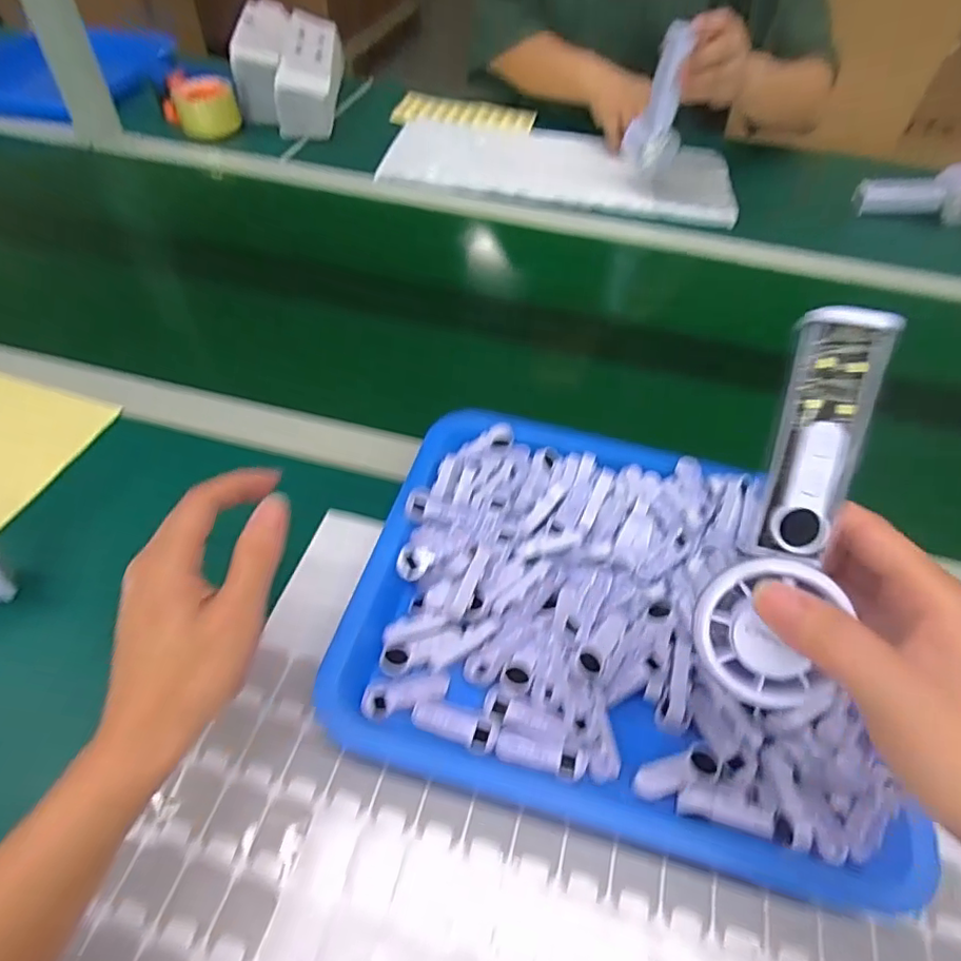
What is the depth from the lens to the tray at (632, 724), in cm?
38.6
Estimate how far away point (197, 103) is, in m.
0.861
